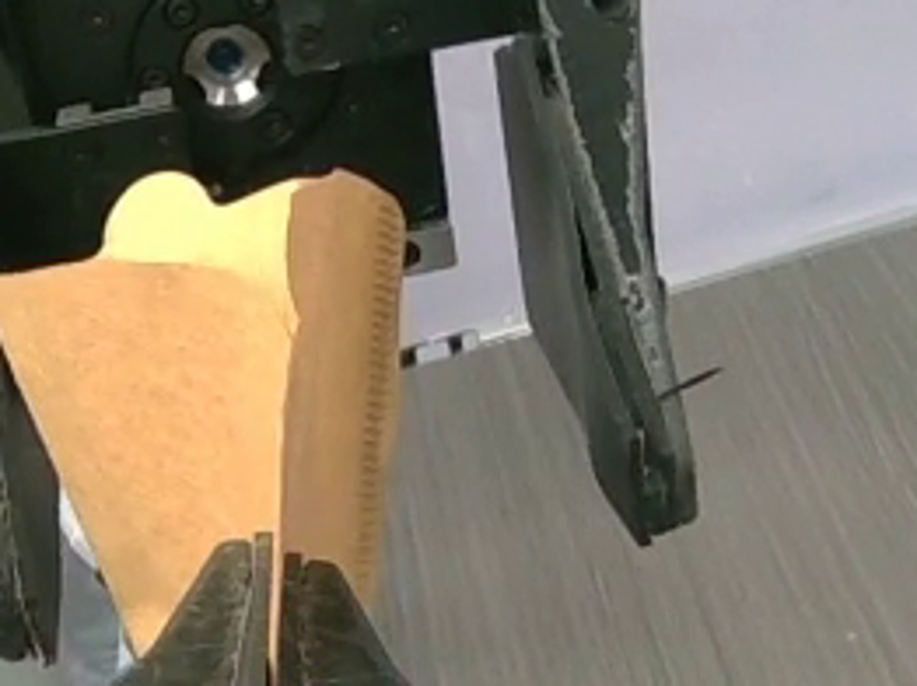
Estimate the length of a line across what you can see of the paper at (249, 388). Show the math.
Physical span ≈ 4.4 cm
Opposite edges: (46, 436), (397, 354)
Span in the image = √((397 - 46)² + (436 - 354)²) = 360 px
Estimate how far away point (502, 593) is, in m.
0.674
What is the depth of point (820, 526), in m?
0.640
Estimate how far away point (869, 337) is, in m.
0.722
